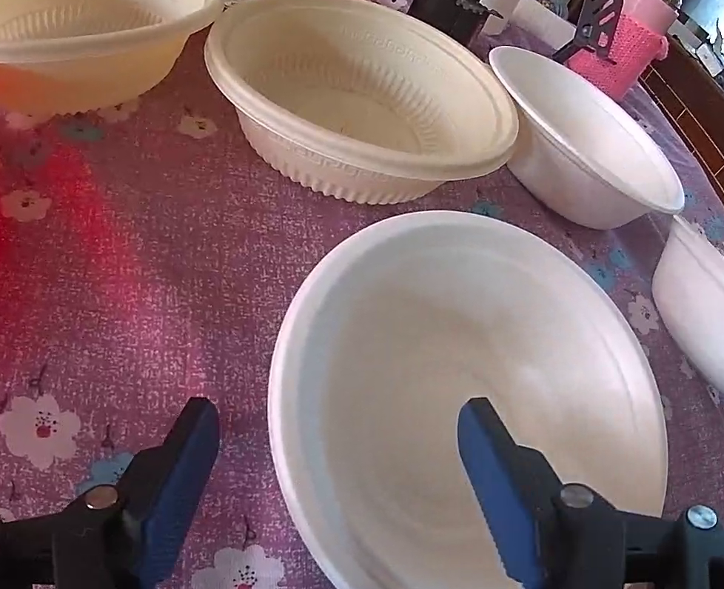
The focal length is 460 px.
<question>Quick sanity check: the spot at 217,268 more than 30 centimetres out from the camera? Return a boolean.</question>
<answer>false</answer>
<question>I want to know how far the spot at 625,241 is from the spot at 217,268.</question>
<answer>26.3 centimetres</answer>
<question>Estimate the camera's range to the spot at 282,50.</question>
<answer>21.6 centimetres</answer>
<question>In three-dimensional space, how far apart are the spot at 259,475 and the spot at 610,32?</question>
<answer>49.0 centimetres</answer>
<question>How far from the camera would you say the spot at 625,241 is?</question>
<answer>27.5 centimetres</answer>
